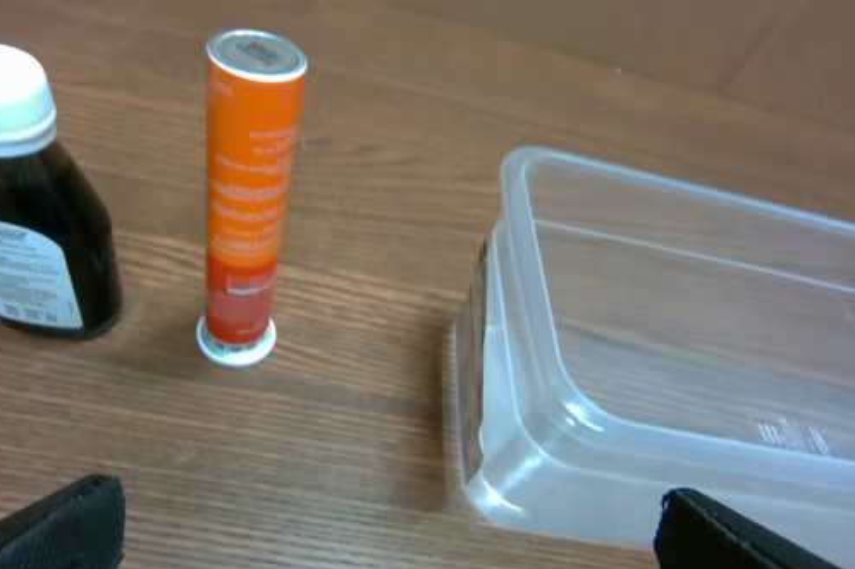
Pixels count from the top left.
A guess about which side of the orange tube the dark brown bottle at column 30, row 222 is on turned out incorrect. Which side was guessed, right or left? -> Right
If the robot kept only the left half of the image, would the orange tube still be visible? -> Yes
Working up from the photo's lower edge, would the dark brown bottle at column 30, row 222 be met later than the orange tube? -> No
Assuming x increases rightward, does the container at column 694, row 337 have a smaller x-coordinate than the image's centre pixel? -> No
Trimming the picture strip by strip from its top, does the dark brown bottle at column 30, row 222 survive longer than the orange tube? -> Yes
